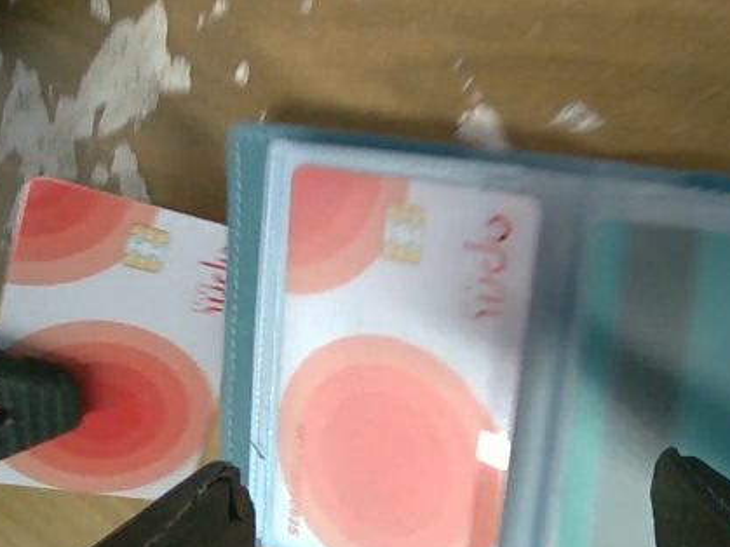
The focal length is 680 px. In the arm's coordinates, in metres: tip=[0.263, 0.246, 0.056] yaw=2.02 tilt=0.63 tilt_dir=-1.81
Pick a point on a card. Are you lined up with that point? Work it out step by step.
Card: at (117, 279)
Going straight down, the gripper lands at: (541, 431)
Offset right in the picture ≈ -0.101 m
Offset up in the picture ≈ 0.025 m
Picture right, in the arm's axes = (cos(yaw), sin(yaw)) = (cos(2.02), sin(2.02)) = (-0.434, 0.901)
Picture up, in the arm's axes = (-sin(yaw), cos(yaw)) = (-0.901, -0.434)
Move = offset right · picture right + offset up · picture up = -0.101 · (-0.434, 0.901) + 0.025 · (-0.901, -0.434) = (0.021, -0.102) m
New position = tip + move = (0.263, 0.246) + (0.021, -0.102) = (0.284, 0.144) m
Length of the move = √(0.021² + (-0.102)²) = 0.104 m
Lined up (within 0.02 m)? 0.104 ≥ 0.02, so no
